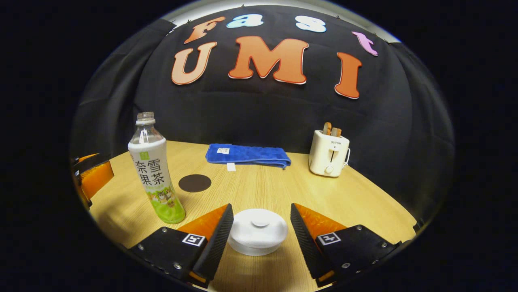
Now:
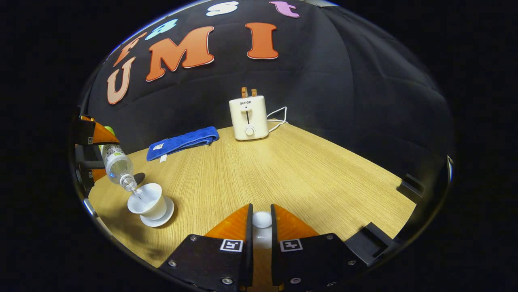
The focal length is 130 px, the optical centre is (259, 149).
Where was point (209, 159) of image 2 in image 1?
[291, 187]
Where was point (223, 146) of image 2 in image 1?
[298, 174]
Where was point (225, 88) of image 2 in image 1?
[306, 115]
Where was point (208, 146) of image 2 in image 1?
[282, 169]
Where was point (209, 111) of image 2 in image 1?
[282, 132]
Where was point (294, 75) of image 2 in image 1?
[365, 119]
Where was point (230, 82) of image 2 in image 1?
[312, 110]
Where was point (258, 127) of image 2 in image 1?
[336, 168]
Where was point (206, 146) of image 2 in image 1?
[281, 169]
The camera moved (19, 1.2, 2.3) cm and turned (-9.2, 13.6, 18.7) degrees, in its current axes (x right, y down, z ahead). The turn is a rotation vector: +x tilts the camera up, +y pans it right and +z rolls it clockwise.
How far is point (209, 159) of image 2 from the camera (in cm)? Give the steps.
Match in image 1: (291, 187)
Lens distortion: too large to triangulate
Depth by eye ≈ 38.5 cm
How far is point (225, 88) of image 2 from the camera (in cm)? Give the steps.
Match in image 1: (306, 115)
Lens distortion: too large to triangulate
Depth by eye ≈ 59.3 cm
